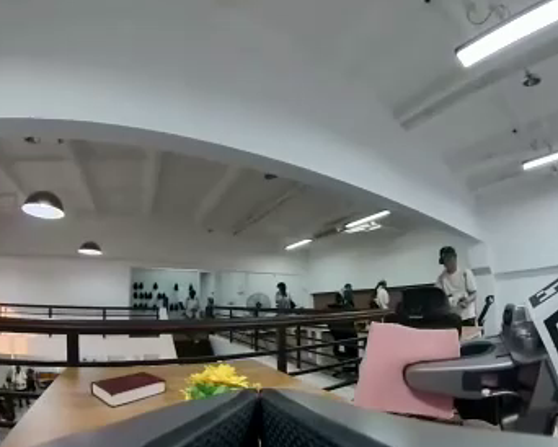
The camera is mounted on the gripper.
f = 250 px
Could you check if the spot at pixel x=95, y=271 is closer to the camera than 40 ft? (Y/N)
Y
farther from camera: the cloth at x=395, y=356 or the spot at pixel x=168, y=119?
The spot at pixel x=168, y=119
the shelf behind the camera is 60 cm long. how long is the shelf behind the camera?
the shelf behind the camera is 60 cm long.
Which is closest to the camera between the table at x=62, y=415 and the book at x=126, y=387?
The table
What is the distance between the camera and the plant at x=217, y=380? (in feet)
1.6 ft
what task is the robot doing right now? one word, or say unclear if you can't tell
unclear
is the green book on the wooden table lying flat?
the book is lying flat, but it's dark red, not green.
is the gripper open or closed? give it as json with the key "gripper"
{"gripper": "closed"}
